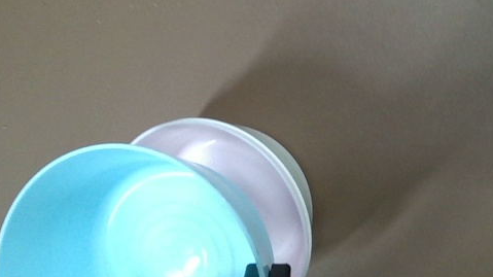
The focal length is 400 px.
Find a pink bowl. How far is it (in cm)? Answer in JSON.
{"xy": [261, 185], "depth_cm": 22.8}
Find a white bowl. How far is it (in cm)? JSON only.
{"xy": [290, 168], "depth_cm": 22.7}
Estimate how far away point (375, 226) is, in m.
0.22
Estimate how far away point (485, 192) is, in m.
0.20
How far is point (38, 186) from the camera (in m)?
0.15
